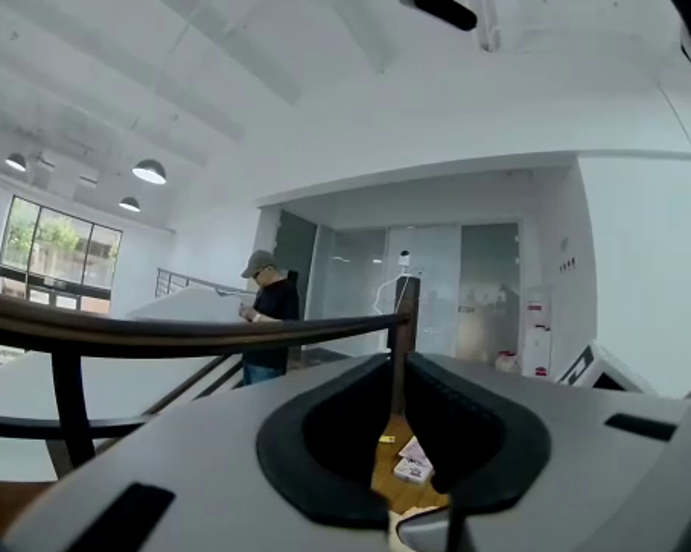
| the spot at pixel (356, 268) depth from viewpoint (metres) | 4.25 |
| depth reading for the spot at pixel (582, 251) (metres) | 1.03 |
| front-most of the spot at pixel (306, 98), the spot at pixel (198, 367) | spot at pixel (198, 367) |
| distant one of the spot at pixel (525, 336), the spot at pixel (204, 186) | spot at pixel (204, 186) |
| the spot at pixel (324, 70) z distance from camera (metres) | 2.22 |
